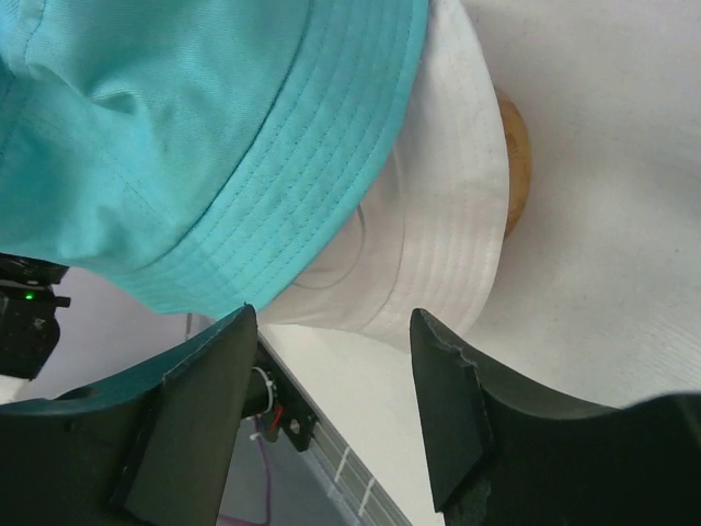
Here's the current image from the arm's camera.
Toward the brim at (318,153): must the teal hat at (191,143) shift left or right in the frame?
Right.
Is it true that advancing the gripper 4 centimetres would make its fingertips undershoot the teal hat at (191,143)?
Yes.
